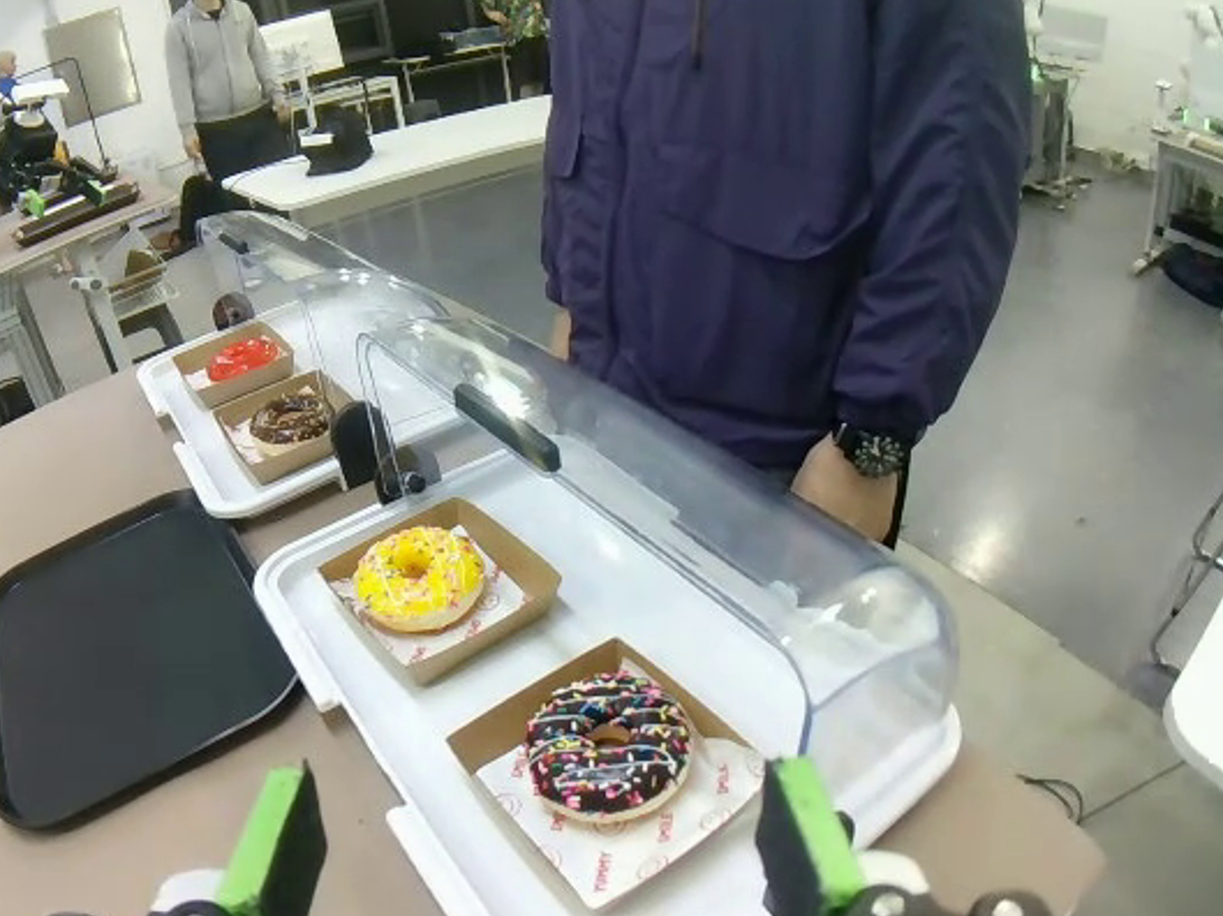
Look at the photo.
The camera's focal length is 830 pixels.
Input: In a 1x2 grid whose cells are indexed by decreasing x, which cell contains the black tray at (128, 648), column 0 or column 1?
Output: column 1
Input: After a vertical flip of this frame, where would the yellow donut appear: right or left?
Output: left
